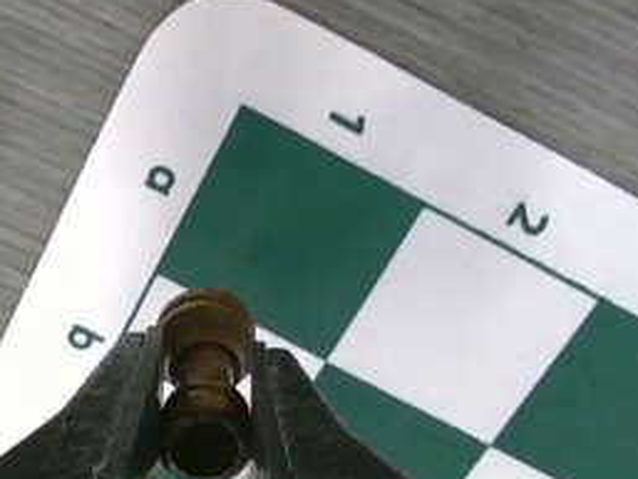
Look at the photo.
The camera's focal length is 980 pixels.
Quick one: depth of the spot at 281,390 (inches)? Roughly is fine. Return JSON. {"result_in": 5}
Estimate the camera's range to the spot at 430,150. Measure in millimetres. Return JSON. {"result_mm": 172}
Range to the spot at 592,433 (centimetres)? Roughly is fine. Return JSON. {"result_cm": 19}
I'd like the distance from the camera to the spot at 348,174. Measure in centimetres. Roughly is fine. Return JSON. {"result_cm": 17}
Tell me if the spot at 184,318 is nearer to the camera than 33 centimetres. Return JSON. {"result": true}
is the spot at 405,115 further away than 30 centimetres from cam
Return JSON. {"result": false}
